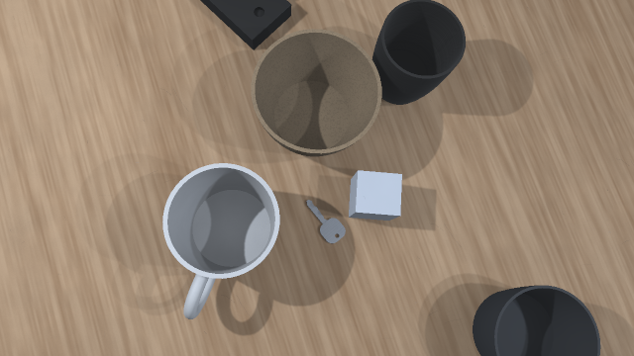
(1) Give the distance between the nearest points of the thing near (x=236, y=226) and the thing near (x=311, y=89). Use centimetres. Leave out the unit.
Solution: 3.2
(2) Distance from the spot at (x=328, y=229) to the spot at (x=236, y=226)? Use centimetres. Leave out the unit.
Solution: 8.3
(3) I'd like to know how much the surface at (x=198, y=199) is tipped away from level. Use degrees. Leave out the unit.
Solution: 84
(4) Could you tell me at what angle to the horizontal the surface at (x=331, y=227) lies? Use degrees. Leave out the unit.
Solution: 1
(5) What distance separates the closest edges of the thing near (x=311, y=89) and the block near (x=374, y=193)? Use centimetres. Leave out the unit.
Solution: 2.1
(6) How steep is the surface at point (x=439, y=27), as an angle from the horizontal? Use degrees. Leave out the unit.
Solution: 88
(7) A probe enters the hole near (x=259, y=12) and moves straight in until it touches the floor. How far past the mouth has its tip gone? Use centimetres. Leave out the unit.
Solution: 0.4
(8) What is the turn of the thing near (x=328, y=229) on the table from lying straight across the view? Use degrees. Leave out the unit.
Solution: 50
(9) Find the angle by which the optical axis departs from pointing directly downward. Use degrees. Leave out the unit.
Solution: 11
